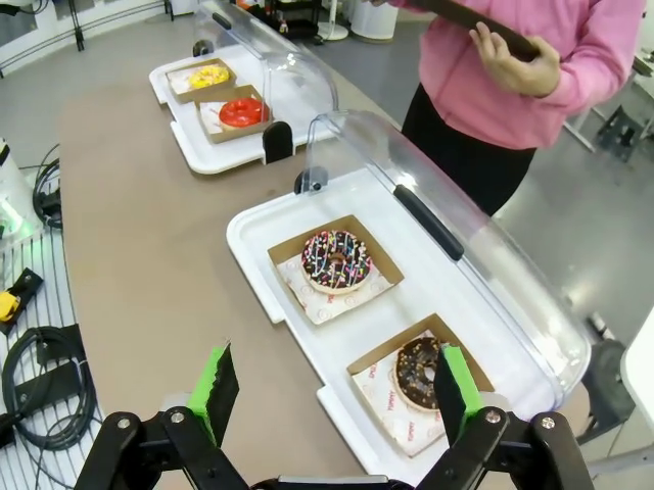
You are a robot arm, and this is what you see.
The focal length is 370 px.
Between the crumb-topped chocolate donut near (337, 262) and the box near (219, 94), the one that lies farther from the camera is the box.
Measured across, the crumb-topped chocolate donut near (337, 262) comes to 4 inches.
